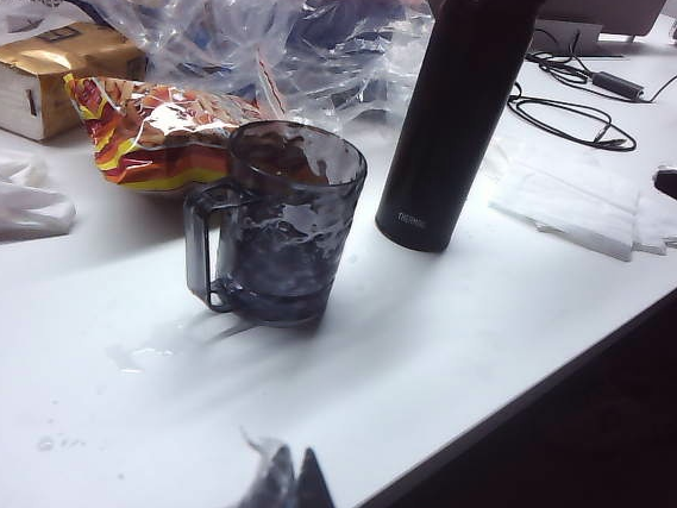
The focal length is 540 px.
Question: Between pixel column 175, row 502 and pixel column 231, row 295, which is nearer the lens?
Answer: Pretty sure it's pixel column 175, row 502.

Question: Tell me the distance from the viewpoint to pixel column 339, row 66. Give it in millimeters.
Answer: Its depth is about 564 mm.

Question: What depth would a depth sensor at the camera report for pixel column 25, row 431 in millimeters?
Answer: 233 mm.

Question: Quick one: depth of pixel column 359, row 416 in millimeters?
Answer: About 278 mm from the camera.

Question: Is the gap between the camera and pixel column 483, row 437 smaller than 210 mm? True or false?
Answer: False

